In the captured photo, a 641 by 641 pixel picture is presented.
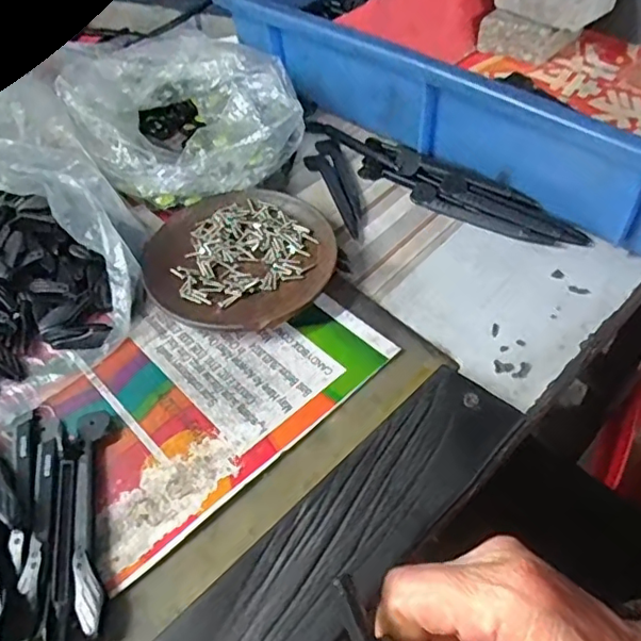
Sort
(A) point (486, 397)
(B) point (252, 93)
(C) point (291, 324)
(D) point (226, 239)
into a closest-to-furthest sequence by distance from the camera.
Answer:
(A) point (486, 397)
(C) point (291, 324)
(D) point (226, 239)
(B) point (252, 93)

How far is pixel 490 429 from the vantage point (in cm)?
28.9

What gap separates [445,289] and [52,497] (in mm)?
240

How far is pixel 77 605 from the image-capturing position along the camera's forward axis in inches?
9.53

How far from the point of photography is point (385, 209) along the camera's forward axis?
416 mm

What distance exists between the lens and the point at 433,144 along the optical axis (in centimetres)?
43.4

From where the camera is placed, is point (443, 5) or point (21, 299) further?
point (443, 5)

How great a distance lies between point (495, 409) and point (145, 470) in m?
0.17

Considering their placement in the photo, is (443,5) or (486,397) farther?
(443,5)

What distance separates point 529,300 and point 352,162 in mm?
180

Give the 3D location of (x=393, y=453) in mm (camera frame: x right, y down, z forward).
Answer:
(34, 62, 280)

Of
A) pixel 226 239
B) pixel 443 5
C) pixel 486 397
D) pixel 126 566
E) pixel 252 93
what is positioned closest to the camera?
pixel 126 566

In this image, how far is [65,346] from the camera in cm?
33.5

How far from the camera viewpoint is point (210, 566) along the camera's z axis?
25.8cm

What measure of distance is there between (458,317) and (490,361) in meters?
0.04

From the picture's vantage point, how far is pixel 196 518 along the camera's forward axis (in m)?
0.27

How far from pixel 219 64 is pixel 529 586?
0.40m

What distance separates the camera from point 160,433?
30.3cm

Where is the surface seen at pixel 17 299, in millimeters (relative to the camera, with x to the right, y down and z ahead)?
(-178, -12, 355)

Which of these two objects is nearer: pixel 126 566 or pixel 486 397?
pixel 126 566

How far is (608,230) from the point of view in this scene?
37.6 cm

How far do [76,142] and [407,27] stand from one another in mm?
297

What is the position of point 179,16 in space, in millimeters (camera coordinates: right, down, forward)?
(-135, -291, 577)
